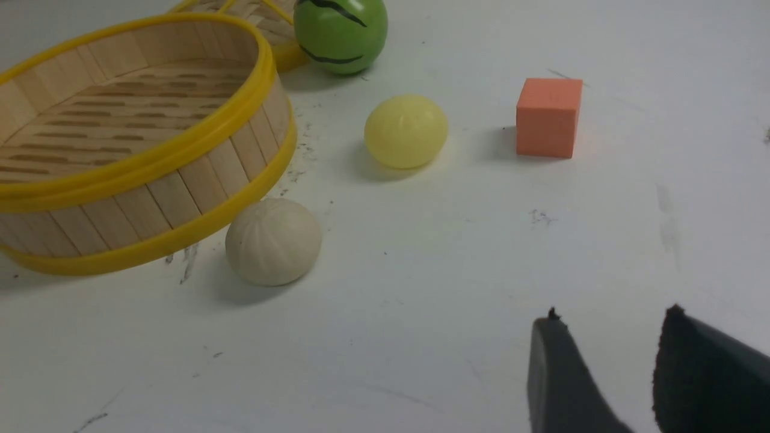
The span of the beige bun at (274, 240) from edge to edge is 5.3 cm.
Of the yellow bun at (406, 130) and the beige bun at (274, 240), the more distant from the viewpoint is the yellow bun.
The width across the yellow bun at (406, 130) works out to 5.5 cm.
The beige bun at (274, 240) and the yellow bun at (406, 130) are 11.0 cm apart.
